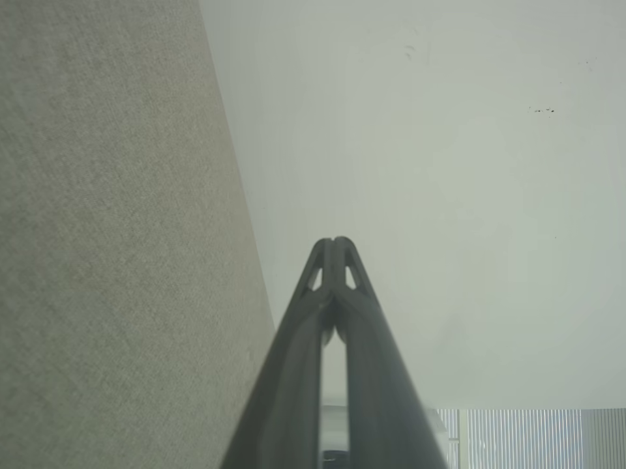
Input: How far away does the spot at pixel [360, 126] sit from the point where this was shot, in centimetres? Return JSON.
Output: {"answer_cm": 53.5}
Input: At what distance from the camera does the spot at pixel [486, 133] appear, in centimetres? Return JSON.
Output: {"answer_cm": 50.8}
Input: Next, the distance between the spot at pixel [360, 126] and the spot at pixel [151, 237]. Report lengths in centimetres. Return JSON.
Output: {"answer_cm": 40.8}
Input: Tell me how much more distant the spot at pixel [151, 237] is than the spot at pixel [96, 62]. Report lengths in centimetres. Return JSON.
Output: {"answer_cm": 4.9}
